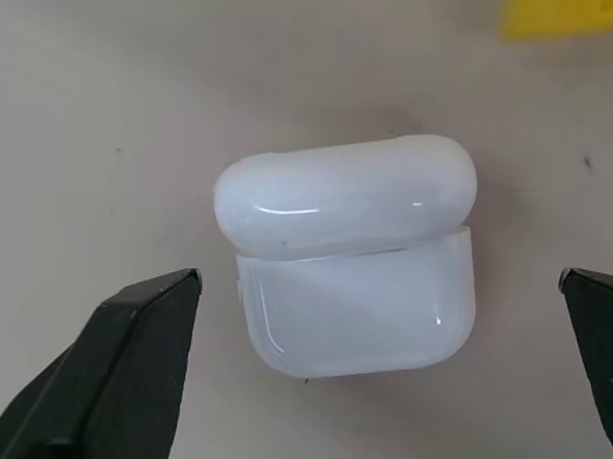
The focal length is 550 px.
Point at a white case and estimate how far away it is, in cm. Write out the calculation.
Position in the image: (350, 257)
Opposite edges: (238, 273), (470, 245)
Span in the image = √((470 − 238)² + (273 − 245)²) = 234 px
True span ≈ 4.8 cm
Depth = focal length × true span ÷ span in the image = 550 × 4.8 ÷ 234 = 11.3 cm
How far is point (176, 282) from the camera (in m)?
0.094
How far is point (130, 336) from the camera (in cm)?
7.2
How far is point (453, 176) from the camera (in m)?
0.098
